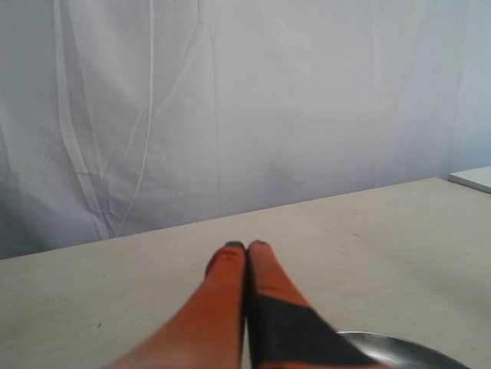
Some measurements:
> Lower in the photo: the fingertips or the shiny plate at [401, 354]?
The shiny plate at [401, 354].
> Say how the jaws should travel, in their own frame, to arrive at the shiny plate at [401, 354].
Right: 173 mm / down: 271 mm / forward: 224 mm.
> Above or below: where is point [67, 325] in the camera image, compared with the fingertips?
Below.
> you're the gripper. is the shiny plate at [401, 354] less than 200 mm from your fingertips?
No.
